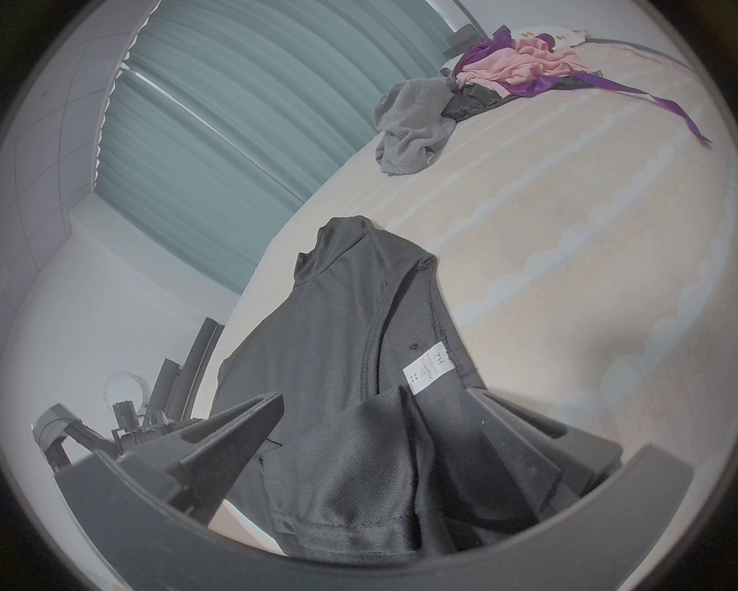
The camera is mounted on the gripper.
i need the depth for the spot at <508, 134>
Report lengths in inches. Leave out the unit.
6.8
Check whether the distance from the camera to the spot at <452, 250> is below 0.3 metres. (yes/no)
yes
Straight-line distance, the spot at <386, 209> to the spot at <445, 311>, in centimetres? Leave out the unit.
20.1
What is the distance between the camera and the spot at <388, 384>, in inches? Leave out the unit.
5.0
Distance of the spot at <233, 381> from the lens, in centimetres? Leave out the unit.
34.7
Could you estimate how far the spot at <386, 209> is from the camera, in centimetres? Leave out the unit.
27.4
